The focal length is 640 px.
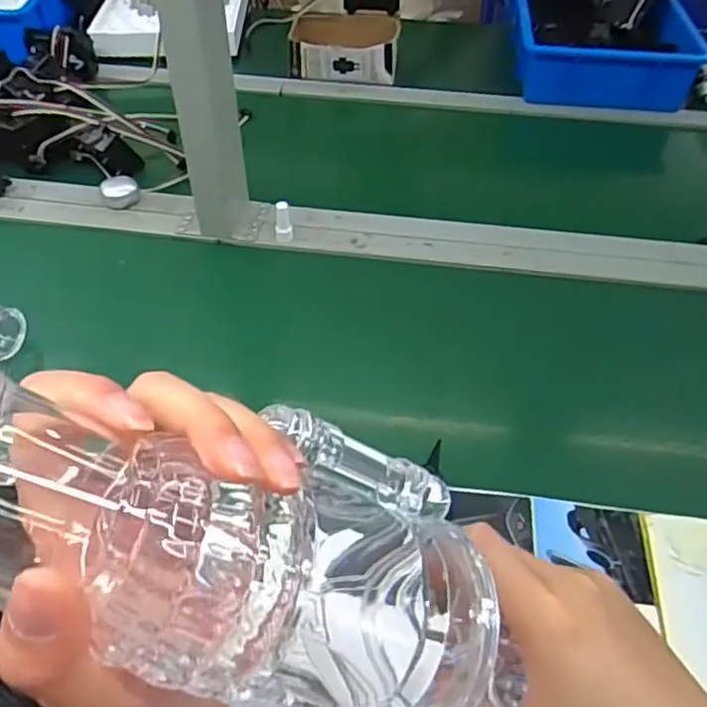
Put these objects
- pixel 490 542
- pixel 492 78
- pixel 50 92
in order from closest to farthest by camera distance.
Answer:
pixel 490 542
pixel 50 92
pixel 492 78

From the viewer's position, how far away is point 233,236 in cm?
78.8

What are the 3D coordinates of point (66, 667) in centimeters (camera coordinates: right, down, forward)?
(-6.7, 7.3, 15.0)

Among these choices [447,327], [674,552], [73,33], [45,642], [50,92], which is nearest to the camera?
[45,642]

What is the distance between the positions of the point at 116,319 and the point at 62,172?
0.226m

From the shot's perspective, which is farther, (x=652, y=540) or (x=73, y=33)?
(x=73, y=33)

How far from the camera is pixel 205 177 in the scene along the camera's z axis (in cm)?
72.7

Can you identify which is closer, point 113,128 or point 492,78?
point 113,128

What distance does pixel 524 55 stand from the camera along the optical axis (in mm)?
1018

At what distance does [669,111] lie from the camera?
3.492ft

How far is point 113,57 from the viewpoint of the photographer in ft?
3.515

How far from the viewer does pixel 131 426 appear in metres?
0.173

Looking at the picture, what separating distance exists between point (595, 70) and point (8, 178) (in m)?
0.869

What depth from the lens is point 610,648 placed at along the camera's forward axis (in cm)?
24.1

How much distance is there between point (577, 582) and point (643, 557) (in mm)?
296

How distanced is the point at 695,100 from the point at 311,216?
729 mm

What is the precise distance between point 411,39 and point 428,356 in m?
0.735

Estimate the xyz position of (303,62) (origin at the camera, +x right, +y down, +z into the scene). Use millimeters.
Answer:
(-82, -475, 1048)

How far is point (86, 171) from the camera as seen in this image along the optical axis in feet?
2.981

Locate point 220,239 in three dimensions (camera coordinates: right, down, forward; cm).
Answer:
(-16.4, -14.1, 79.5)

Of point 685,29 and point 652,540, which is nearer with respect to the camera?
point 652,540

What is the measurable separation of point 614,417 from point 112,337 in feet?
3.618

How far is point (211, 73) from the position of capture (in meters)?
0.640
